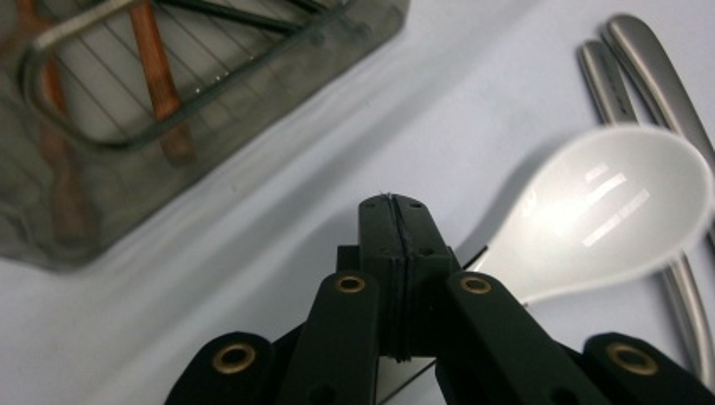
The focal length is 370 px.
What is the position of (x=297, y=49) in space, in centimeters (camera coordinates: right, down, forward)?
(-1.8, -4.5, 10.8)

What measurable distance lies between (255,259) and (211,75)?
0.072 meters

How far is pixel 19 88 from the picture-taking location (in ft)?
0.415

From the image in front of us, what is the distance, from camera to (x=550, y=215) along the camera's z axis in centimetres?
11.2

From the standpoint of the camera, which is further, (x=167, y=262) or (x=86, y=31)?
(x=86, y=31)

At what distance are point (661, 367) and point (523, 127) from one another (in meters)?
0.099

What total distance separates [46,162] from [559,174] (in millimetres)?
165

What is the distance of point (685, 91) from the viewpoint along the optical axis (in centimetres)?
13.9

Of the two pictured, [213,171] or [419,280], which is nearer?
[419,280]

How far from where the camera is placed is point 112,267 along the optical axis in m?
0.108

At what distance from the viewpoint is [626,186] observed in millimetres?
112

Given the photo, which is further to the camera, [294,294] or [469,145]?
[469,145]

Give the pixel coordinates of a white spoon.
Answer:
(607,210)

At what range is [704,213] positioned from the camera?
0.339ft

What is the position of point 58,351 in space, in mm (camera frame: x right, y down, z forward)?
(-82, 41, 99)

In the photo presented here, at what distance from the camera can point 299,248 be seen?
114 millimetres

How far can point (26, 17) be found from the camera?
13.7 centimetres

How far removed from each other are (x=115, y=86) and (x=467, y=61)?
0.133 m
